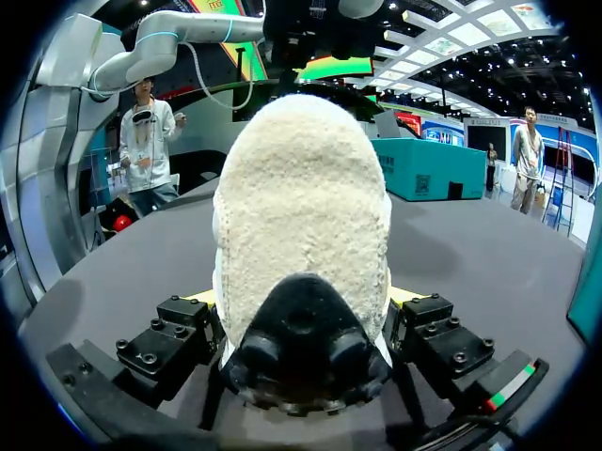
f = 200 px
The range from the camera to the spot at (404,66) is 460 centimeters.
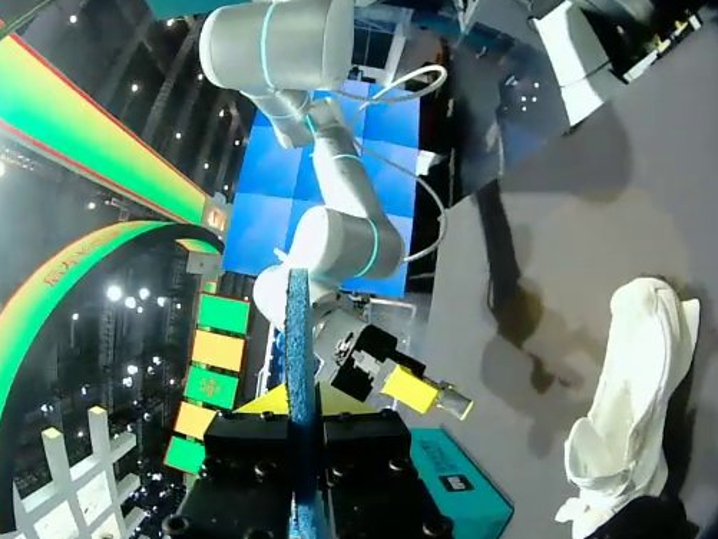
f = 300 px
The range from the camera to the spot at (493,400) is 51 centimeters.
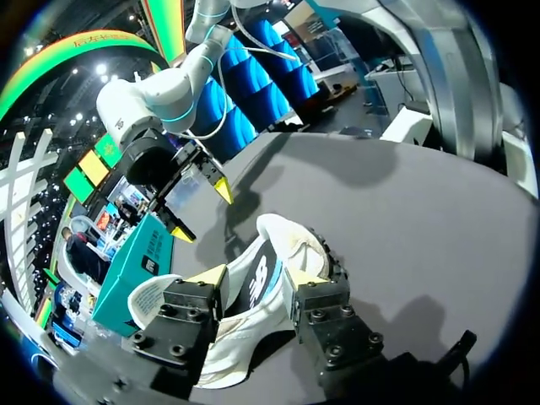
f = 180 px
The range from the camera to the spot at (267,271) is 15 centimeters.
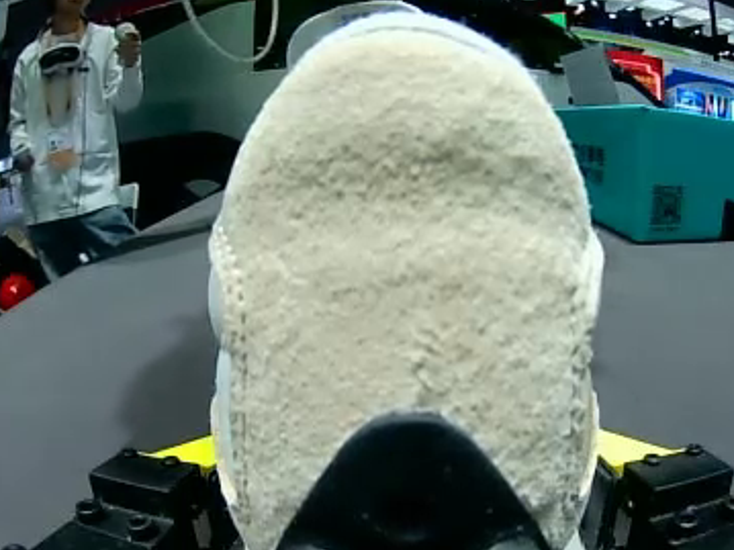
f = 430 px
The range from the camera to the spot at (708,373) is 16 centimeters.
